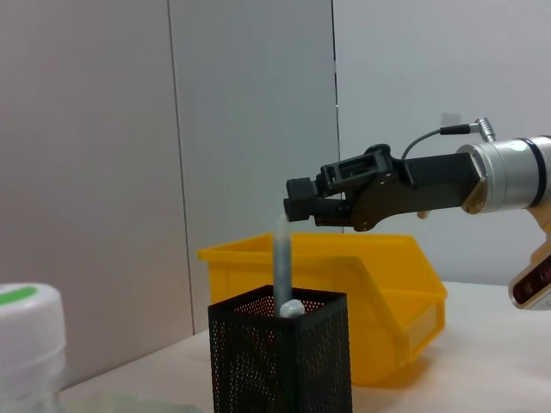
<question>Which one is deeper in the image, the spot at <503, 318> or the spot at <257, 25>?</question>
<answer>The spot at <257, 25>, by depth.</answer>
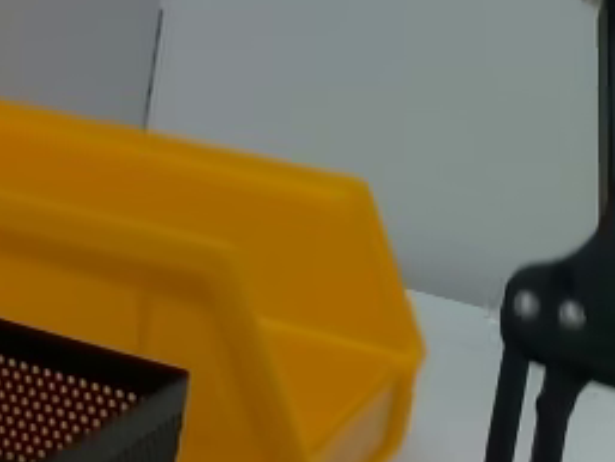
<question>Which one is deeper in the image, the spot at <477, 252> or the spot at <118, 283>?</question>
<answer>The spot at <477, 252>, by depth.</answer>
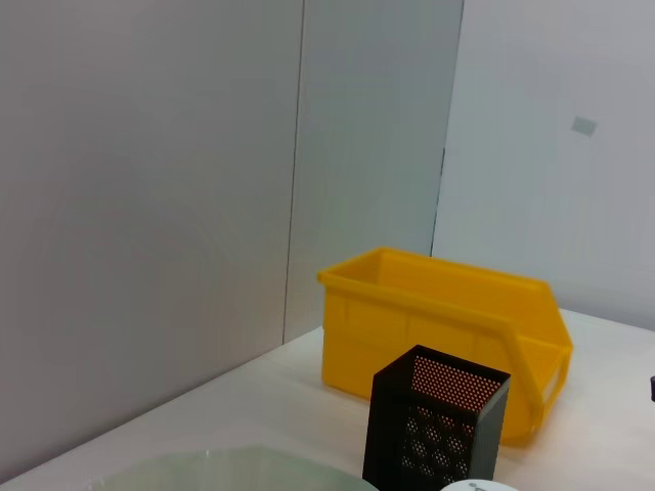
<question>Which one is deeper in the image, the spot at <104, 383> or the spot at <256, 453>?</question>
<answer>The spot at <104, 383>, by depth.</answer>
